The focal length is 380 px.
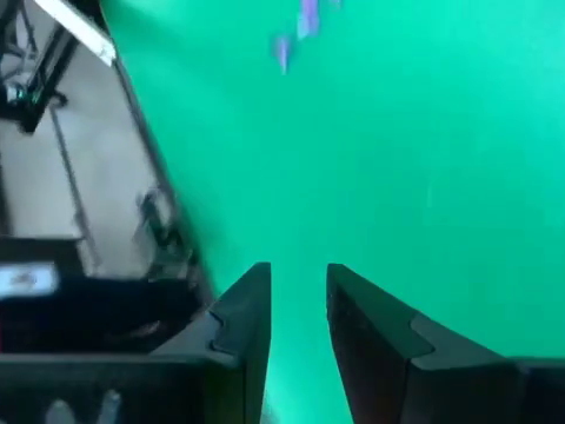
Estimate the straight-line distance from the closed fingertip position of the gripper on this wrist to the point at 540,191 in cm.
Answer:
18.8

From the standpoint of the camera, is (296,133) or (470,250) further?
(296,133)

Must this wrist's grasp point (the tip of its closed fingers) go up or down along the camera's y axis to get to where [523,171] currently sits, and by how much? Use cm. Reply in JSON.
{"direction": "up", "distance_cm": 4.3}

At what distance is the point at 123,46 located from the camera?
1.707 ft

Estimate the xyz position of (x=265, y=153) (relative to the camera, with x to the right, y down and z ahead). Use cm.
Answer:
(-1.6, -5.3, 34.6)

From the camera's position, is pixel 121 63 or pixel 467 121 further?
pixel 121 63

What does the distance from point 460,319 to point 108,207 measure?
2069 mm

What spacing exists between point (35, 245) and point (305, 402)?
2144mm

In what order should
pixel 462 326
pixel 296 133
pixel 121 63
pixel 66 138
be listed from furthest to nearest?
pixel 66 138 > pixel 121 63 > pixel 296 133 > pixel 462 326

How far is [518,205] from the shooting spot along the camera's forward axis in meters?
0.233

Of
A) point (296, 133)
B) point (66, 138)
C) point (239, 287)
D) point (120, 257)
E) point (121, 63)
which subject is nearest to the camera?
point (239, 287)

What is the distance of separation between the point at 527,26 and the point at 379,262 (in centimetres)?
17.4

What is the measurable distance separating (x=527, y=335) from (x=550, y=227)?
0.063m

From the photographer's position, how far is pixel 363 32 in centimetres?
29.8

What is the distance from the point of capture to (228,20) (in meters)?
0.390

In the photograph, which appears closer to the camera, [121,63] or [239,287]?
[239,287]

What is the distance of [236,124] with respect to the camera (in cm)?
37.0

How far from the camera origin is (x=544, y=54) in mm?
233

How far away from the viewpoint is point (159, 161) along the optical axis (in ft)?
1.441

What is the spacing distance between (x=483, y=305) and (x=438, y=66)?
16.0 cm

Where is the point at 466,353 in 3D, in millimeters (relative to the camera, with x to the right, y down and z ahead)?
(28, 22, 60)

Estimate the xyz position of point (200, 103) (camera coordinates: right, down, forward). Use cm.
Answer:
(-8.8, -11.7, 40.5)

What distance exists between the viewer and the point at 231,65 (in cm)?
38.2

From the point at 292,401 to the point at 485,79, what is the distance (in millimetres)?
272

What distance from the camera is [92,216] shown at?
2121 mm

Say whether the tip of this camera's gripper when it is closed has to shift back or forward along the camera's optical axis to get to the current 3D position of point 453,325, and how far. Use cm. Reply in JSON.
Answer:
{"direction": "forward", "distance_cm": 13.8}

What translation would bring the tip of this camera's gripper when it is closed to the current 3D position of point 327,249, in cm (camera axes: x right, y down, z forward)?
(3.0, 1.0, 19.4)
